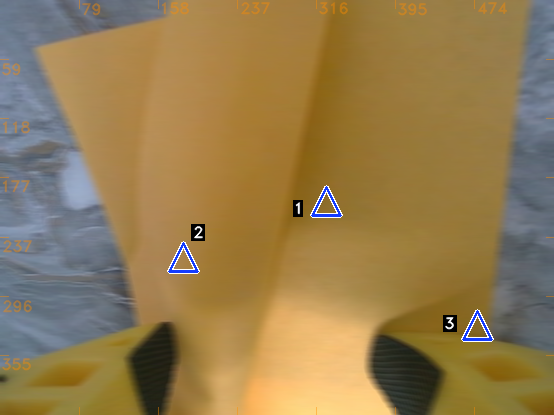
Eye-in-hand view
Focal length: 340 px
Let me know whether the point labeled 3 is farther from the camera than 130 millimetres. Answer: no
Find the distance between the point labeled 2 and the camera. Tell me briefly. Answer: 84 millimetres.
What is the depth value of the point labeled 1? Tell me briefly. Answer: Somewhere near 74 millimetres.
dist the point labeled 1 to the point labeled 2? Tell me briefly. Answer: 38 millimetres
